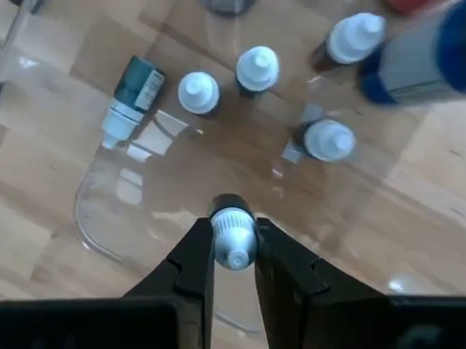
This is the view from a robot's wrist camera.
The width of the small bottle at x=256, y=64 is 2 cm.
Relative to the camera, the small bottle at x=256, y=64 sits at a depth of 13 cm.
